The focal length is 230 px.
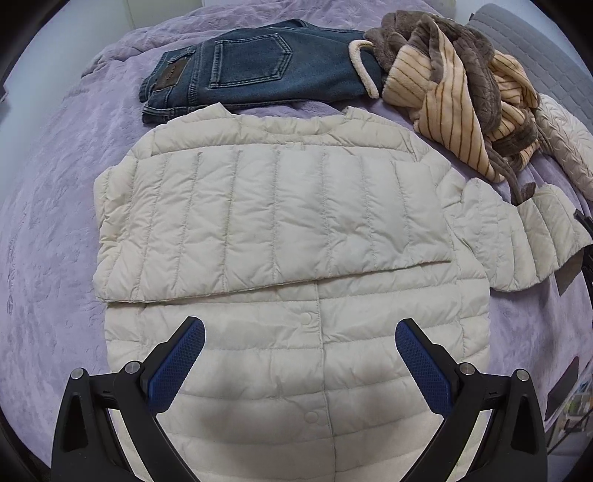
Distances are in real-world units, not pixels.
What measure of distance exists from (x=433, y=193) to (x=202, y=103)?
0.334m

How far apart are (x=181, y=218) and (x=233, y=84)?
24.1 centimetres

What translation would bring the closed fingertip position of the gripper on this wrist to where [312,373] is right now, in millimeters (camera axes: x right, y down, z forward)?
(12, 60, 32)

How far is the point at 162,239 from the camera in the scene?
0.594 ft

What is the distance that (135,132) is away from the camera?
26.5 centimetres

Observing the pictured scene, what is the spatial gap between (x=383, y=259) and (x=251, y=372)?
14.8 centimetres

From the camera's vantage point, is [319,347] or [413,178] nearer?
[319,347]

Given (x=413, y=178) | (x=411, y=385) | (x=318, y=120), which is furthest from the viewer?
(x=318, y=120)

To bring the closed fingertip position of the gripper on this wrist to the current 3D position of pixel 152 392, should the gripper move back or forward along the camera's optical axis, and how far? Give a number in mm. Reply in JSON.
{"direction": "back", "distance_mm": 75}

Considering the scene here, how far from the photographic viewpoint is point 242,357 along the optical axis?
0.162m

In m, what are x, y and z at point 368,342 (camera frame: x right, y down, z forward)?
(0.058, 0.074, 0.174)

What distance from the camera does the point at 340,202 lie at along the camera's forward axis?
0.667 feet

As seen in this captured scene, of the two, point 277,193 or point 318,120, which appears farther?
point 318,120

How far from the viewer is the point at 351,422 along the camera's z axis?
148 millimetres

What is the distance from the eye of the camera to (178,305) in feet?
0.563

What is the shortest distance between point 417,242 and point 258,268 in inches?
6.07

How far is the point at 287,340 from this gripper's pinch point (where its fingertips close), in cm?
5.5

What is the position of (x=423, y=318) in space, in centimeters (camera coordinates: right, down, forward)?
(11.3, 5.9, 17.9)

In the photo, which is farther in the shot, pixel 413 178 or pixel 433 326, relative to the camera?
pixel 413 178

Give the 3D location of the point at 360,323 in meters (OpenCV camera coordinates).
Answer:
(0.051, 0.058, 0.180)

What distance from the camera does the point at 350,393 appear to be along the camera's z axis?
0.521ft

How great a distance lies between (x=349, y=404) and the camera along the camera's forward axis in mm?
155

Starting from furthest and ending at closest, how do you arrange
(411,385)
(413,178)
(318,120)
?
1. (318,120)
2. (413,178)
3. (411,385)

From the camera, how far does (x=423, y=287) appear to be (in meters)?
0.190

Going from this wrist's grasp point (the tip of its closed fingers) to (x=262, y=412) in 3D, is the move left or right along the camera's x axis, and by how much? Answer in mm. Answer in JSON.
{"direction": "left", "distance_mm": 28}

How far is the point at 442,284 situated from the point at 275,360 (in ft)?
0.555

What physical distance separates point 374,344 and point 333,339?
0.036 meters
